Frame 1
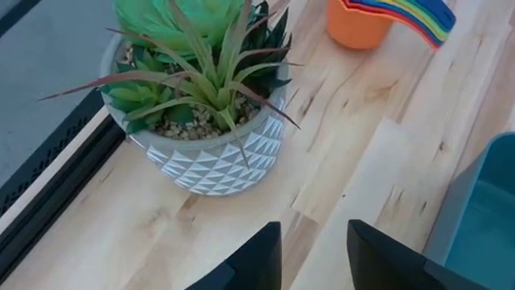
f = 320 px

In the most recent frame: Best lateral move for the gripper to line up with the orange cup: right.
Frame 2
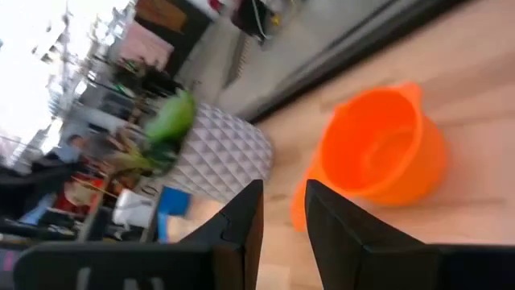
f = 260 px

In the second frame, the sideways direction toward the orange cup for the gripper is right.
